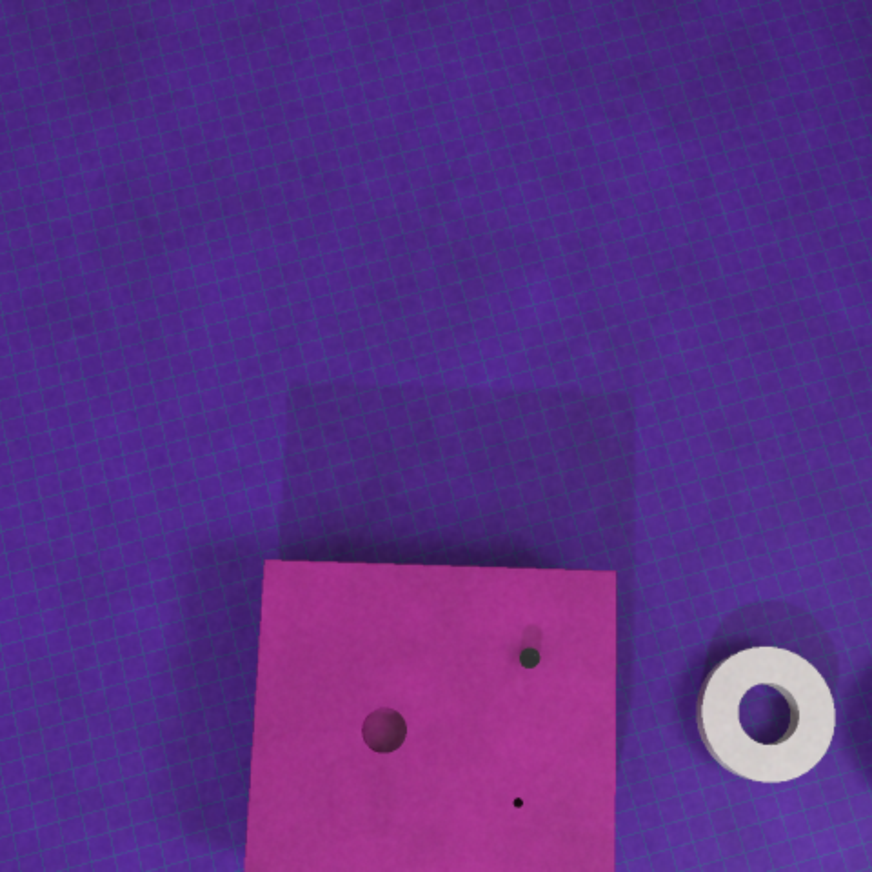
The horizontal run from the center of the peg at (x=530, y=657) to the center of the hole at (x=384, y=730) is 78 millimetres.
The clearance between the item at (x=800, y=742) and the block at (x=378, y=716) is 51 millimetres.
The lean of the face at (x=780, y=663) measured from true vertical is 90 degrees.
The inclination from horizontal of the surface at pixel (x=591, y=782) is 0 degrees.
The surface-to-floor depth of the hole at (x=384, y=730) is 13 millimetres.
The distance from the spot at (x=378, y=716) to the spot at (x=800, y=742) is 220 millimetres.
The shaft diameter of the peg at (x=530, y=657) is 10 millimetres.
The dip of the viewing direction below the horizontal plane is 77 degrees.
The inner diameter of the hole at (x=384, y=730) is 22 millimetres.
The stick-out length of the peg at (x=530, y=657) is 8 millimetres.
